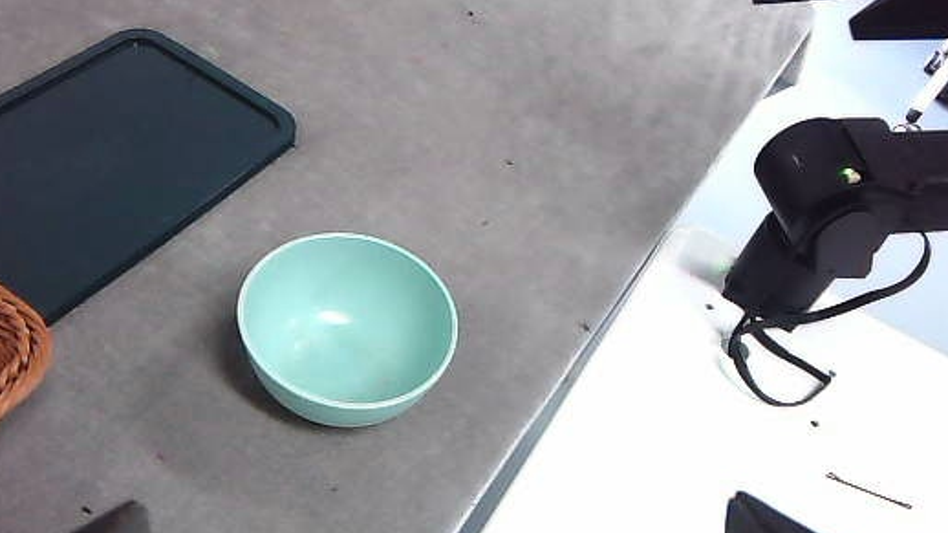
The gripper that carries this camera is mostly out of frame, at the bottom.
<question>By how much should the gripper move forward to bring its tips level with the bowl seen at (348, 325)?</question>
<answer>0.373 m</answer>
<question>To center the gripper on the bowl seen at (348, 325), go left or right?</question>
<answer>Left</answer>
